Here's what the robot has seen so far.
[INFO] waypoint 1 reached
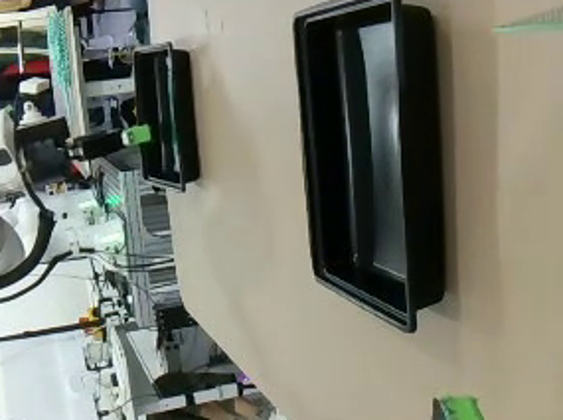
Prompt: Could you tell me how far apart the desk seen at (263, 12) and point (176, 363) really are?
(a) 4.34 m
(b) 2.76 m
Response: b

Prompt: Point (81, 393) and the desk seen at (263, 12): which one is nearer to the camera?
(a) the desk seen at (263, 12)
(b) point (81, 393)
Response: a

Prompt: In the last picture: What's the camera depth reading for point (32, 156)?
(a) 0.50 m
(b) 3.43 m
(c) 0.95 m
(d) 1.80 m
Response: c

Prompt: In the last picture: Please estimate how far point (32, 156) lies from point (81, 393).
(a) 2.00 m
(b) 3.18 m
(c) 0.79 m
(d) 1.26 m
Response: a

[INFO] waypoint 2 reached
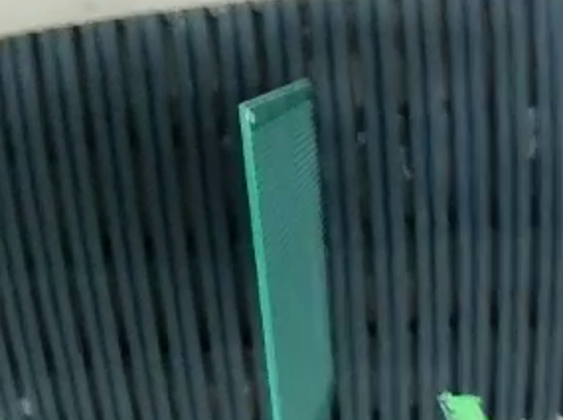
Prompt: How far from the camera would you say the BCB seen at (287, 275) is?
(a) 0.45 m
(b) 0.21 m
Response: b

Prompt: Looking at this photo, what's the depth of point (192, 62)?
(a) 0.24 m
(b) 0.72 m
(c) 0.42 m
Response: a

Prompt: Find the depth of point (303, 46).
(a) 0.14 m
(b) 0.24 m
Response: b

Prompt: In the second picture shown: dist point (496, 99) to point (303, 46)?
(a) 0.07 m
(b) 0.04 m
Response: a

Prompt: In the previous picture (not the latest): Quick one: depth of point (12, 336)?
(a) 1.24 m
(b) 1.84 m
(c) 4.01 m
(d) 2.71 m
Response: d

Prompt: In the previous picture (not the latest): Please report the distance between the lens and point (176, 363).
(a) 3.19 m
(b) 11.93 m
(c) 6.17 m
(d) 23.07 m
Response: a

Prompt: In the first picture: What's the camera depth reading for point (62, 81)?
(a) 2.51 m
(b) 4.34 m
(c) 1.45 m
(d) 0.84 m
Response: a

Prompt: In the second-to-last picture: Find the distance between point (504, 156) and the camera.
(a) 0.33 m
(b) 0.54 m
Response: a

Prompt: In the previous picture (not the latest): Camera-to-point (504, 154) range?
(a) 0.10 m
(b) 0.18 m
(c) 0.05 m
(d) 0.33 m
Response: d

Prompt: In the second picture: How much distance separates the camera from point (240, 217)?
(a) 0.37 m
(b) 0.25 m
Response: b

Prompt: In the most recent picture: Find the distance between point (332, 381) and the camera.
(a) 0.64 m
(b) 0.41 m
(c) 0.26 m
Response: c

